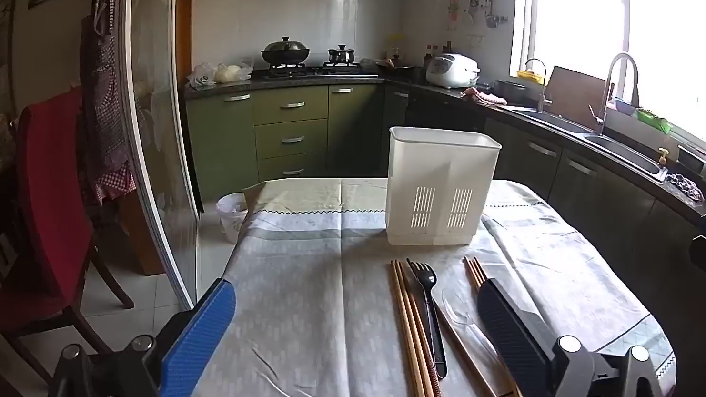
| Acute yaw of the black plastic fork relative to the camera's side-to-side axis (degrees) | 86 |
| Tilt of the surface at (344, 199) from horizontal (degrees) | 0 |
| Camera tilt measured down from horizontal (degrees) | 28 |
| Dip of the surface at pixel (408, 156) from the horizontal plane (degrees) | 87 |
